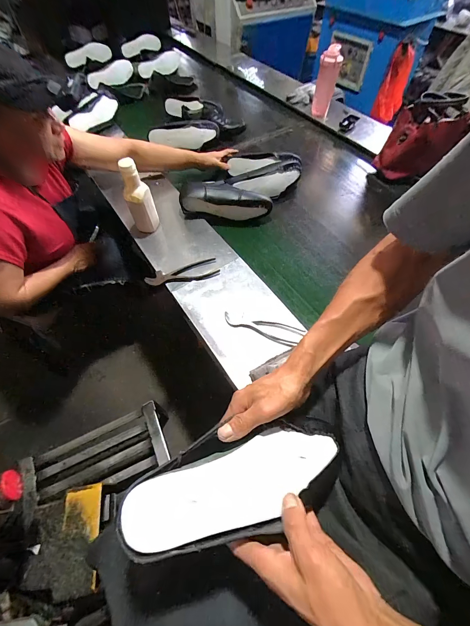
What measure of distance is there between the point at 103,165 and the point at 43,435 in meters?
1.204

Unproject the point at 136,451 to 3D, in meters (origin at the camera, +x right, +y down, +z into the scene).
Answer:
(-0.335, 0.473, 0.940)

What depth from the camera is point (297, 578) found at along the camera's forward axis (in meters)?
0.253

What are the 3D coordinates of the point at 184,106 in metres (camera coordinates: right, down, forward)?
(-0.214, -0.880, 1.172)

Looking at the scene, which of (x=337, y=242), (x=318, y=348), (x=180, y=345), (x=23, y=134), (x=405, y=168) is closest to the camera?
(x=318, y=348)

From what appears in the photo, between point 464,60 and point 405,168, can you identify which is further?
point 464,60

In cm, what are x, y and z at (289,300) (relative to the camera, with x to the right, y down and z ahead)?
(15.0, -3.5, 76.0)

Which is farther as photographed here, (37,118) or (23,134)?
(23,134)

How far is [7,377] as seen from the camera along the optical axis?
1.180 metres

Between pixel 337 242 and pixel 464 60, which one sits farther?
pixel 464 60

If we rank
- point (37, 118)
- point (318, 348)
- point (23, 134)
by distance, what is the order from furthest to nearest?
point (23, 134) > point (37, 118) > point (318, 348)

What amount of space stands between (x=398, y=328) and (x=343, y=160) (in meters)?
1.036

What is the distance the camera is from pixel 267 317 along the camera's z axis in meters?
0.689

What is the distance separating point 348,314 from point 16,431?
4.893 ft

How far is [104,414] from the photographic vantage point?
1402mm

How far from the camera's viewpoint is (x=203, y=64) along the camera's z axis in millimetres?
1674

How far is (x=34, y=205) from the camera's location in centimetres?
76.5

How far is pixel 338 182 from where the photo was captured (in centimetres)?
107.8

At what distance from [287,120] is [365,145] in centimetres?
37.7

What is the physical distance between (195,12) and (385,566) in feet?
9.294

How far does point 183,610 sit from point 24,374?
1.234m

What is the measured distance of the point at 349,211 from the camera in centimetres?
97.8

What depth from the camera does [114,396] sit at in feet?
4.614
